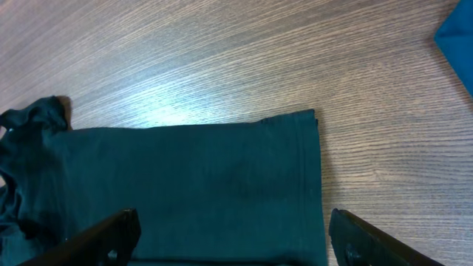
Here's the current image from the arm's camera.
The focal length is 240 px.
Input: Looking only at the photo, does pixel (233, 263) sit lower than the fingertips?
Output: yes
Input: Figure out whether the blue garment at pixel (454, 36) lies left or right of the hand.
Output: right
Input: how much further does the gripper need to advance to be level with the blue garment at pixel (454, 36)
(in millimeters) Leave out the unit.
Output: 108
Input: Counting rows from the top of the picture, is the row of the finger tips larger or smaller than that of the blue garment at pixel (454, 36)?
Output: larger
